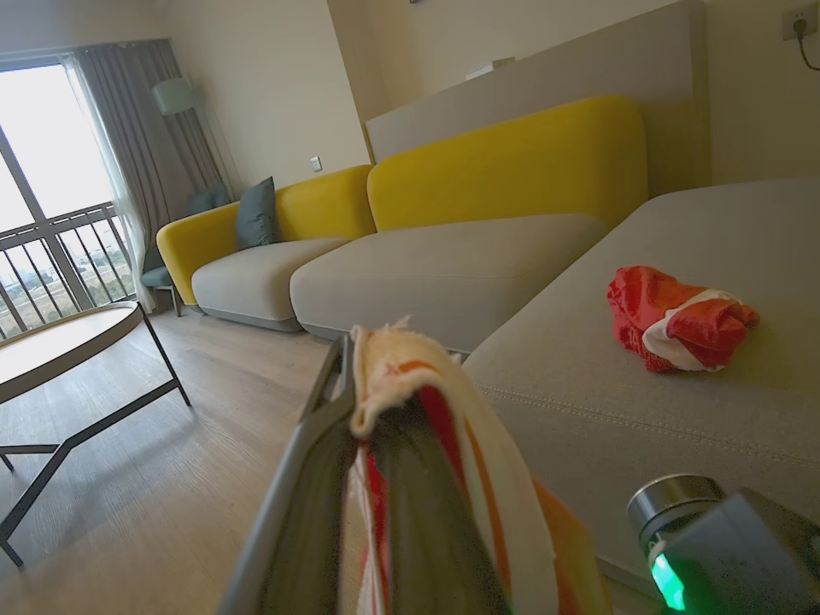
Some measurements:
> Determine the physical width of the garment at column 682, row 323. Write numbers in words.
fifteen centimetres
